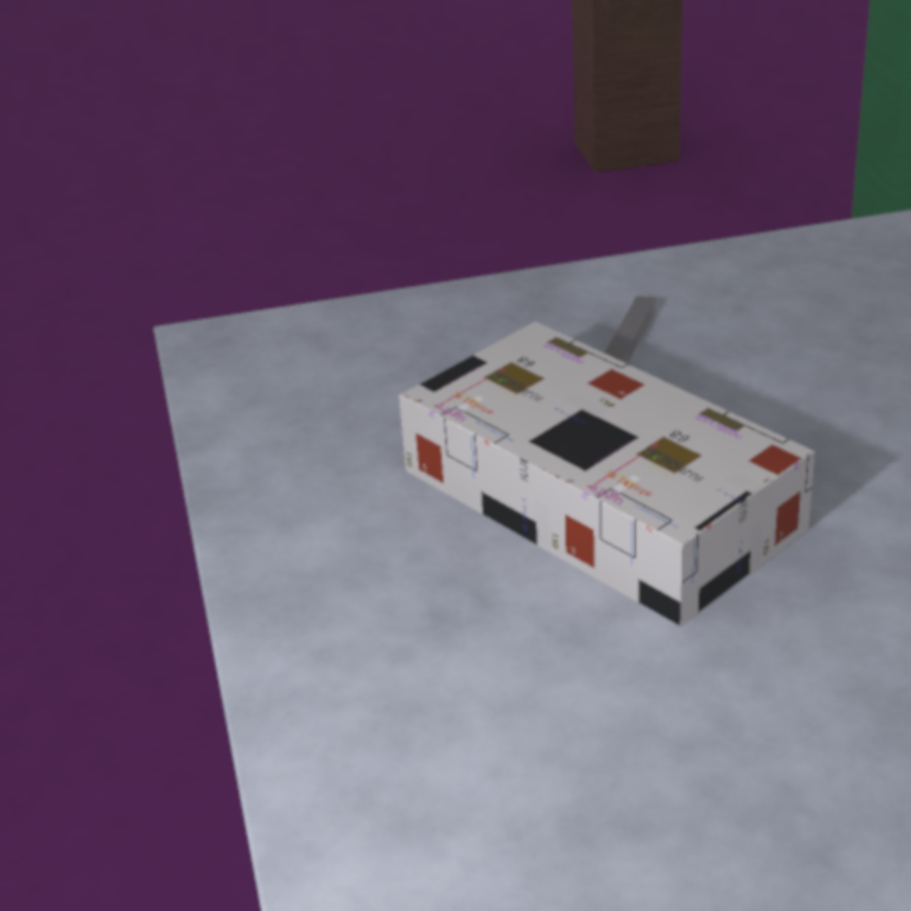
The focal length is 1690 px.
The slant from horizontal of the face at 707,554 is 90°.
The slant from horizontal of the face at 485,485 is 90°.
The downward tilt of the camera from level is 35°.
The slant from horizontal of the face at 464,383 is 0°.
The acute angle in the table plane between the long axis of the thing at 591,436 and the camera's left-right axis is 46°.
